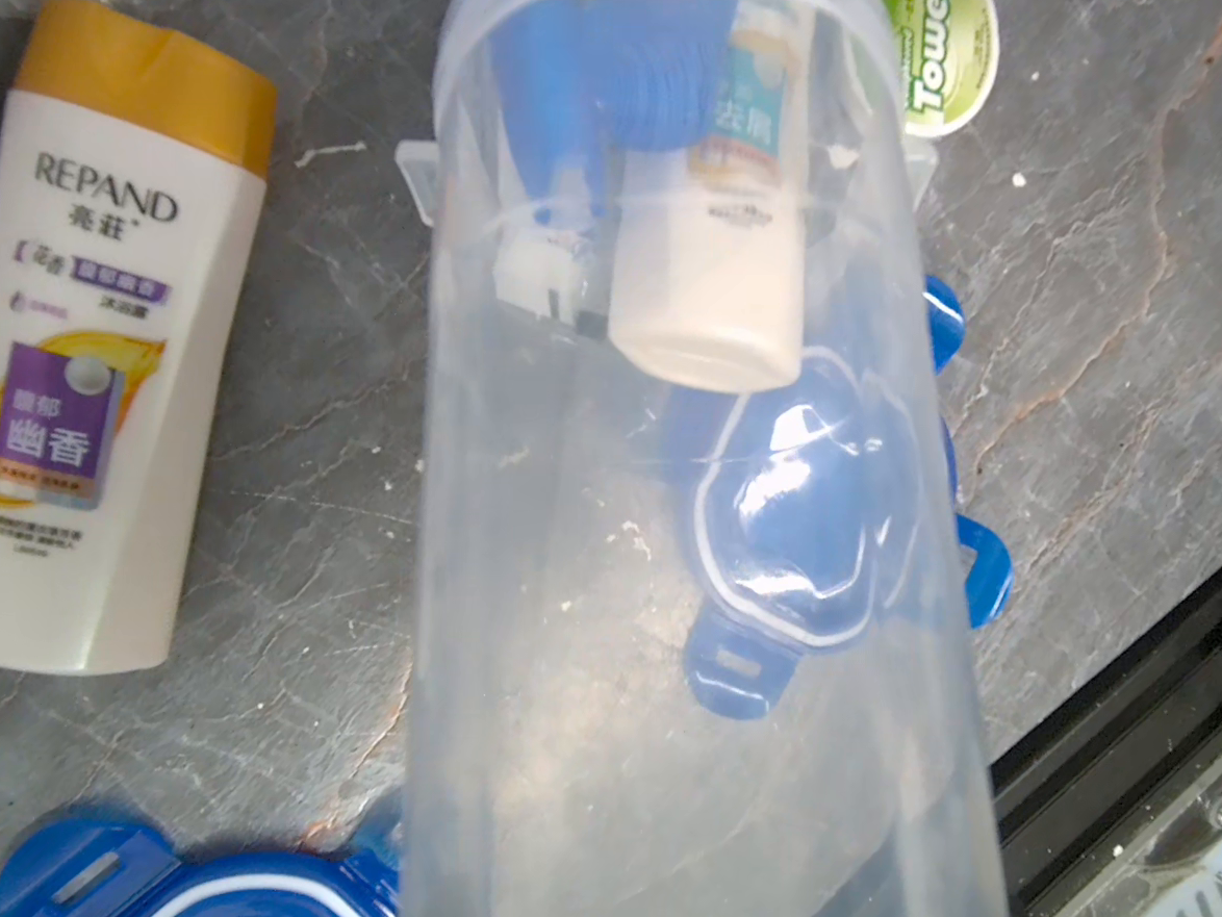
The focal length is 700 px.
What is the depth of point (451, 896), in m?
0.065
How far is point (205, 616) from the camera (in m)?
0.165
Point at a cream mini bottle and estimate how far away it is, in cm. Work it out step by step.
Location: (141, 121)
Edges: (37, 672), (158, 28)
Size in pixels = sqrt((158 - 37)^2 + (672 - 28)^2) = 655 px
True size ≈ 11.7 cm
Depth = focal length * true size / size in pixels = 700 * 11.7 / 655 = 12.5 cm
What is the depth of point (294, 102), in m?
0.155
